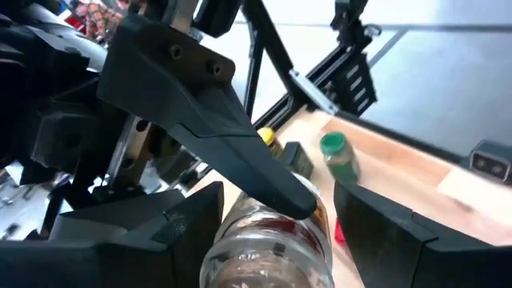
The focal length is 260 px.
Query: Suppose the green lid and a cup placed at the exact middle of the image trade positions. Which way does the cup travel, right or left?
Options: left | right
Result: right
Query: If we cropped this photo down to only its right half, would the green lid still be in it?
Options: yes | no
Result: yes
